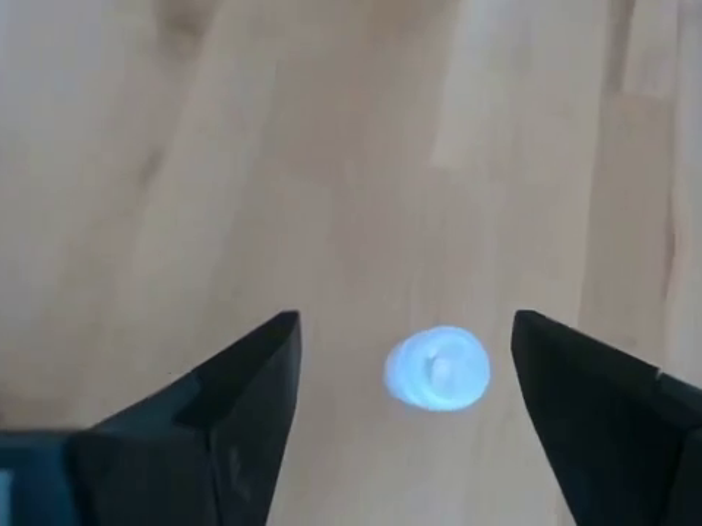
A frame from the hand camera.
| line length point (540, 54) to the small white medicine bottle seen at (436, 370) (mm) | 227 |
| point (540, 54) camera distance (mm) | 293 |
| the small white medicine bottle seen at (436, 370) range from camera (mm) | 176 |
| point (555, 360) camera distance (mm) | 87 |
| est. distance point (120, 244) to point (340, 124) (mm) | 135 |
